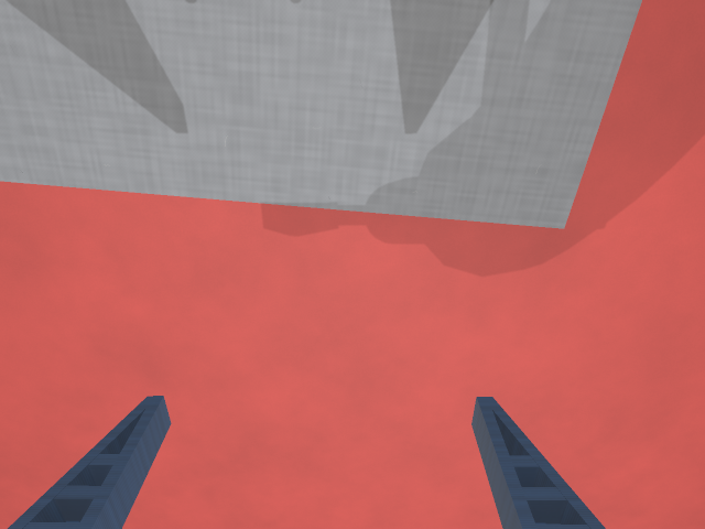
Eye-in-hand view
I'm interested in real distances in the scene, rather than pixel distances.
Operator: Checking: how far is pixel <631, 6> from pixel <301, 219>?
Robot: 18.4 cm
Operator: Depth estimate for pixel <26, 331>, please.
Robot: 27.5 cm
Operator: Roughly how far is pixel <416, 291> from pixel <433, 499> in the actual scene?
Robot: 20.1 cm
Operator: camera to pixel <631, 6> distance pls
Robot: 19.1 cm
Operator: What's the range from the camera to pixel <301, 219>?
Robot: 23.9 cm
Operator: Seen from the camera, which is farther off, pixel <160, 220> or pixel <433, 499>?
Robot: Pixel <433, 499>
